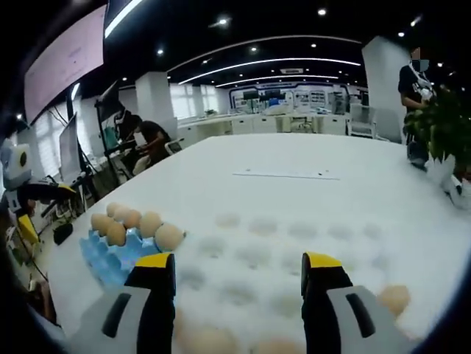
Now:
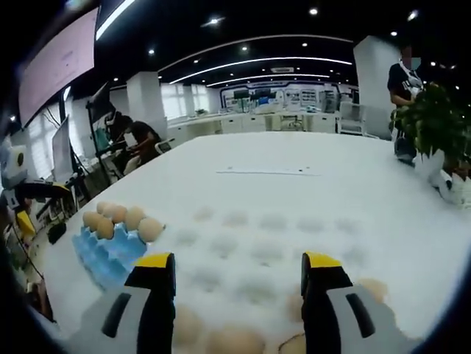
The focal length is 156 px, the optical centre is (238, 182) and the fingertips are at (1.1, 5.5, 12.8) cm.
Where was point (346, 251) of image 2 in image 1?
[370, 258]
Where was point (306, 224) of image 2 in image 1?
[329, 230]
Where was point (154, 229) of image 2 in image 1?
[174, 237]
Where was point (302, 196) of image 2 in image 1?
[321, 201]
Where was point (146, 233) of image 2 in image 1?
[165, 241]
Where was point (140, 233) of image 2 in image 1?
[158, 241]
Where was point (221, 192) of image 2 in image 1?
[239, 195]
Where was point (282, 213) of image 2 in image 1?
[303, 218]
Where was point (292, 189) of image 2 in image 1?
[311, 194]
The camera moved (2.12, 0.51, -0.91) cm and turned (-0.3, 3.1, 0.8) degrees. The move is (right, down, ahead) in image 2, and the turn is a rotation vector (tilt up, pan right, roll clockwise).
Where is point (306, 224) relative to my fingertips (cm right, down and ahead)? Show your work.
In image 1: (329, 230)
Lens distortion: too large to triangulate
Depth by eye ~ 20.0 cm
Right of the camera ~ 9.7 cm
Down from the camera ~ 5.9 cm
From the fingertips = (right, down, depth) - fingertips = (9.7, 5.9, 20.0) - (1.1, 5.5, 12.8) = (8.6, 0.4, 7.2) cm
Between the fingers? no
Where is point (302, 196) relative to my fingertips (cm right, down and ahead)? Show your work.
In image 1: (321, 201)
Lens distortion: too large to triangulate
Depth by eye ~ 28.8 cm
Right of the camera ~ 12.6 cm
Down from the camera ~ 2.7 cm
From the fingertips = (right, down, depth) - fingertips = (12.6, 2.7, 28.8) - (1.1, 5.5, 12.8) = (11.5, -2.8, 16.0) cm
Between the fingers? no
